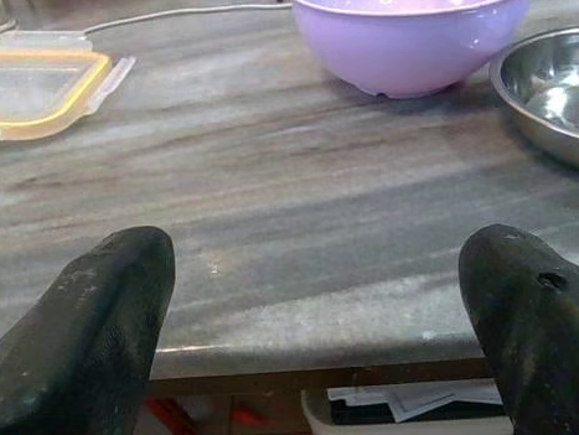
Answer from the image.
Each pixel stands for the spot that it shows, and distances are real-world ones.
How far off is the spot at (x=472, y=113) from the spot at (x=418, y=314)? Tell me briefly.
About 14.2cm, straight-line.
Find the distance between the spot at (x=562, y=353) and the camera. Tell me briefly.
Maybe 6.7cm.
Say how far the spot at (x=174, y=41) is from the spot at (x=129, y=186). Tell me briefly.
Straight line: 20.7cm.
Depth of the spot at (x=174, y=41) minus depth of the spot at (x=472, y=113)? Tell me briefly.
Around 14.9cm deeper.
More than 40cm between the camera and the spot at (x=129, y=186)?
no
